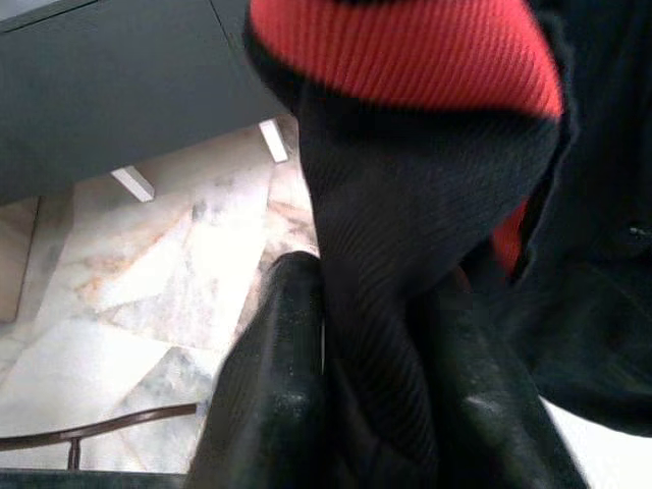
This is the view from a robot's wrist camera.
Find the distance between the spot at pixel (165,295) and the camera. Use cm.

93.9

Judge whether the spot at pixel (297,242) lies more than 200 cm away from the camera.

No

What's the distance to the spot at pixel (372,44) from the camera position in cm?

5.8

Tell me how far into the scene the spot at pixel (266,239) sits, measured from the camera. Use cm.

94.8

